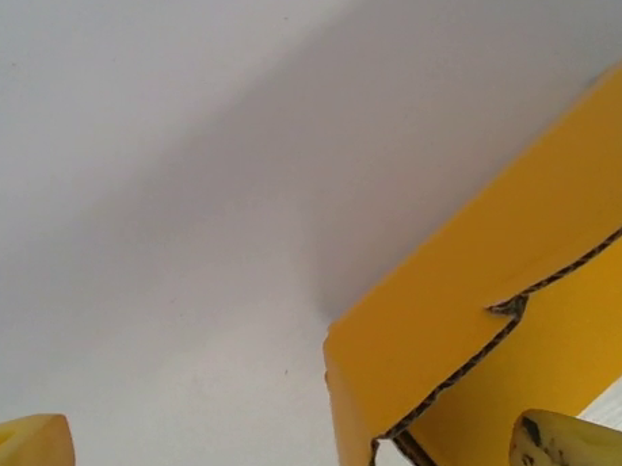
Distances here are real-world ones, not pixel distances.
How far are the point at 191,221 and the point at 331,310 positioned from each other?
73 mm

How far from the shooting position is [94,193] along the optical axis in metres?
0.239

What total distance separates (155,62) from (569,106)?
18.1 cm

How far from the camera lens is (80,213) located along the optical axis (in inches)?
9.39

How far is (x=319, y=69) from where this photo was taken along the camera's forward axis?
0.768ft

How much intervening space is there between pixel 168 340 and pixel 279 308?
0.171 ft

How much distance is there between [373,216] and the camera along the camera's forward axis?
229 mm

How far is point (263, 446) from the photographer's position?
8.92 inches

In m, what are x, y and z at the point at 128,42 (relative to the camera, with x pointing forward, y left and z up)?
(0.241, 0.084, 0.088)

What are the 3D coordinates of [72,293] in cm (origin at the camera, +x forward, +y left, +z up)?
(23.7, 10.9, -2.8)

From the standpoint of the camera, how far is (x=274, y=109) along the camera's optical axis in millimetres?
234

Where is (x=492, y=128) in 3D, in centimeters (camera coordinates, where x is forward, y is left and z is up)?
(22.7, -7.6, 4.4)

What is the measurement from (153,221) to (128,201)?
0.61 inches

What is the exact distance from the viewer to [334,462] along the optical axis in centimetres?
22.4

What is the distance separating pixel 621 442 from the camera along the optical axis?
7.8 cm

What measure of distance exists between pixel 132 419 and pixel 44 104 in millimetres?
151

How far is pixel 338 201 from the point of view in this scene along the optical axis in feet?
0.755

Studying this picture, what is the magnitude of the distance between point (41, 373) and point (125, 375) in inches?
1.60
